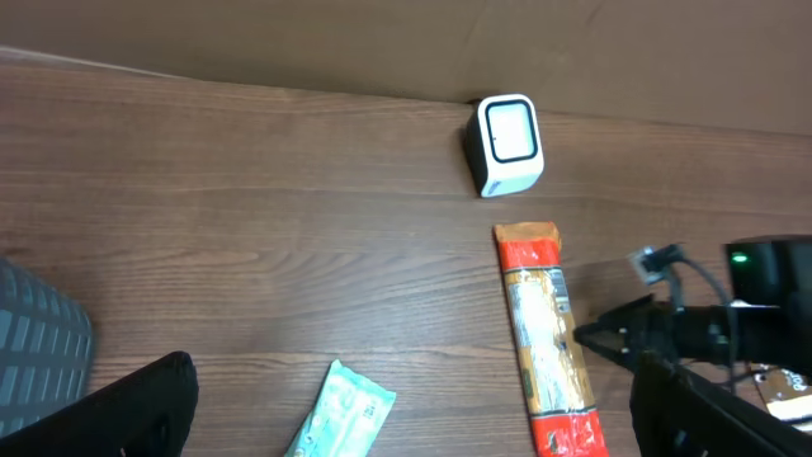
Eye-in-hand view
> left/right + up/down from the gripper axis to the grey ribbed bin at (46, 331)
To center the grey ribbed bin at (46, 331) on the tool axis, the gripper moves 304 mm to the left and 155 mm down.
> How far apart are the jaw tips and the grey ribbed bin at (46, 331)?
The grey ribbed bin is located 395 mm from the end effector's fingertips.
